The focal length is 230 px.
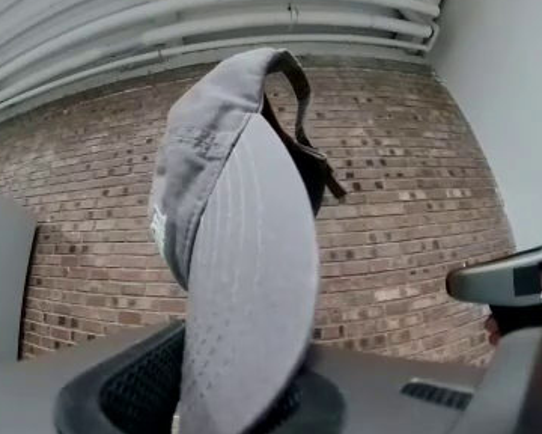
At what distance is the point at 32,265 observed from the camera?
0.704 metres

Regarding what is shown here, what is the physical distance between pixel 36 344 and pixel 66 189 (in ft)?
2.714

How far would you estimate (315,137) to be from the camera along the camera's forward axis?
45.72 inches

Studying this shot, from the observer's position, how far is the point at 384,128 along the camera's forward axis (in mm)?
1255

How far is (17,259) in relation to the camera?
1.929 ft

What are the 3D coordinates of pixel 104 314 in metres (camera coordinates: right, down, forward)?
(-0.655, 0.417, 0.719)

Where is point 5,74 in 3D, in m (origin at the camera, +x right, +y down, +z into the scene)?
(-1.662, -1.014, 0.673)

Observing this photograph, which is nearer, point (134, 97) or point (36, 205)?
point (36, 205)

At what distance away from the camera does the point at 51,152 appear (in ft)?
3.077

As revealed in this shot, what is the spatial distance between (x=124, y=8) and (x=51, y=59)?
1.960 feet

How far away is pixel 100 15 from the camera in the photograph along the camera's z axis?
94.8cm

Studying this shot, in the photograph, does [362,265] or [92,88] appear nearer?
[362,265]

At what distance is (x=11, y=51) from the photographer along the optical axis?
0.760 metres

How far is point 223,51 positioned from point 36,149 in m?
1.448

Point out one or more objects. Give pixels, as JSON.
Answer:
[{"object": "grey cap", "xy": [240, 270]}]

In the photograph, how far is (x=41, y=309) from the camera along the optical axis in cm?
65.1

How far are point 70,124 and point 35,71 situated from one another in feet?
1.741
